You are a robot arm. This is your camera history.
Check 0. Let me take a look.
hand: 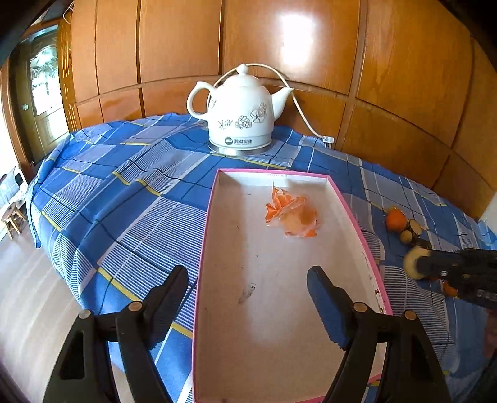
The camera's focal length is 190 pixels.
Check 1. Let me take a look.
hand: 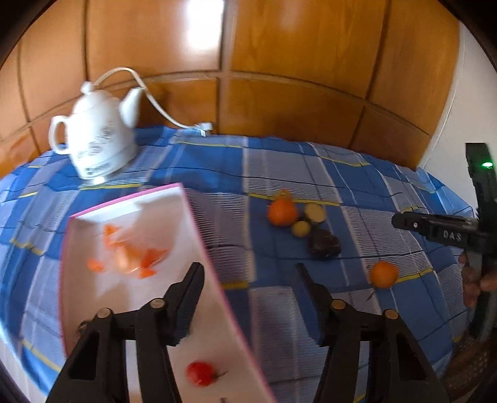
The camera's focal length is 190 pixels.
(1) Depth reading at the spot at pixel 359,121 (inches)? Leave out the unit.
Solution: 17
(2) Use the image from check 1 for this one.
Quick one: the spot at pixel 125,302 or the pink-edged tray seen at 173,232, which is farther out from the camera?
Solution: pink-edged tray seen at 173,232
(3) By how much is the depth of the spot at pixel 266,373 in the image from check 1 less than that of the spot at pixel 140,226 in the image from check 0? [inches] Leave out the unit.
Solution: 4
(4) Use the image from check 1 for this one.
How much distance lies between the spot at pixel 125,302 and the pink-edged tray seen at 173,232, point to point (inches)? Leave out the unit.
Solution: 4
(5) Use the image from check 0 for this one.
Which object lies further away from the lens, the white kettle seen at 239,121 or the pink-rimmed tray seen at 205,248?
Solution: white kettle
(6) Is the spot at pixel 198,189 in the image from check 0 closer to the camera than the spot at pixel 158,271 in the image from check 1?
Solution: no
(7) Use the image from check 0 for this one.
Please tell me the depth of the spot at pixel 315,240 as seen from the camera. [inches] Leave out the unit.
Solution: 9
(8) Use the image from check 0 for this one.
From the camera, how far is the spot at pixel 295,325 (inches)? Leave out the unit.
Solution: 6
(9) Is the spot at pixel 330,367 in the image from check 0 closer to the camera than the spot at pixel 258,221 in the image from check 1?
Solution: yes
